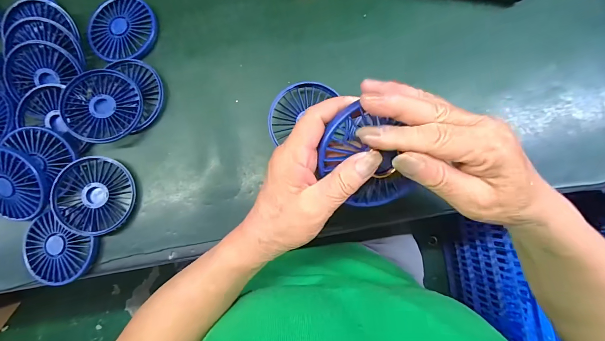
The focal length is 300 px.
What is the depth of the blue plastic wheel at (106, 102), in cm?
35.8
